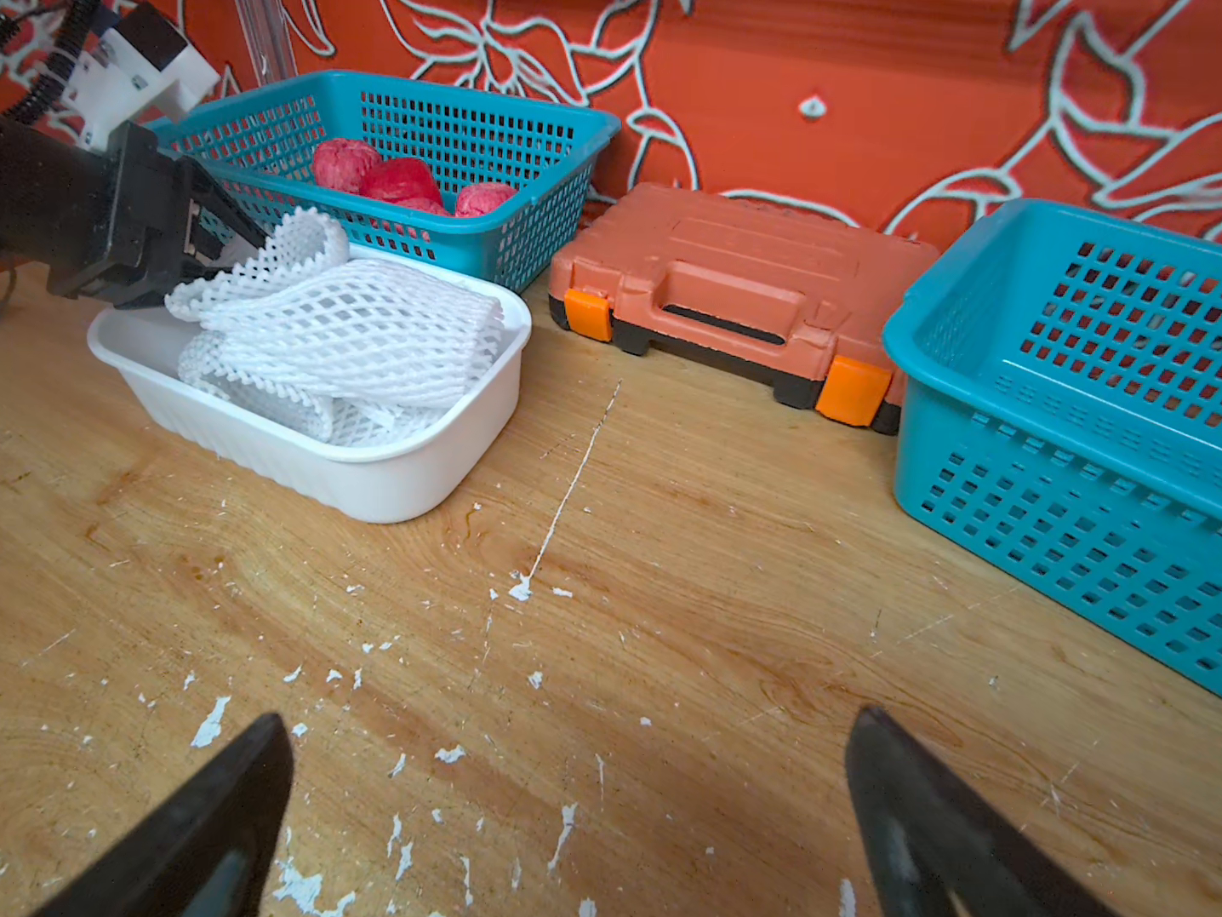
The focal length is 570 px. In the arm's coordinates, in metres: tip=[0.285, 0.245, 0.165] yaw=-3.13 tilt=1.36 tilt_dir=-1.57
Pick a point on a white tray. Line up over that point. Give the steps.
White tray: pixel (339, 474)
Spot straight below the gripper: below the picture
Offset right in the picture ≈ -0.114 m
Offset up in the picture ≈ 0.161 m
Picture right, in the arm's axes = (cos(yaw), sin(yaw)) = (cos(-3.13), sin(-3.13)) = (-1.000, -0.012)
Picture up, in the arm's axes = (-sin(yaw), cos(yaw)) = (0.012, -1.000)
Move = offset right × picture right + offset up × picture up = -0.114 × (-1.000, -0.012) + 0.161 × (0.012, -1.000) = (0.116, -0.160) m
New position = tip + move = (0.285, 0.245) + (0.116, -0.160) = (0.401, 0.085) m
Length of the move = √(0.116² + (-0.160)²) = 0.198 m
Lined up already (within 0.02 m)? 0.198 ≥ 0.02, so no
